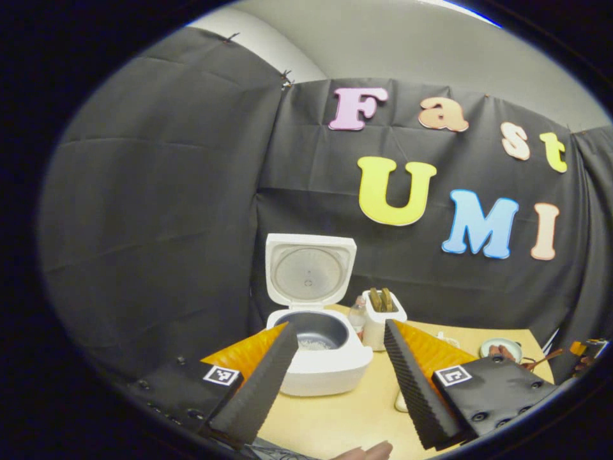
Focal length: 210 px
**Question:** What distance is the spot at 291,205 from the camera at, in inches? Number only.
**Answer:** 45.0

**Question:** depth of the spot at 274,170
(in inches) Number only.
**Answer:** 46.8

**Question:** Which is the closer of the two, the spot at 383,178 or the spot at 297,151?
**Answer:** spot at 383,178

**Question:** is the spot at 424,155 closer than 20in to the camera
**Answer:** nope

**Question:** please estimate depth for the spot at 507,299
(in inches) Number only.
**Answer:** 24.2

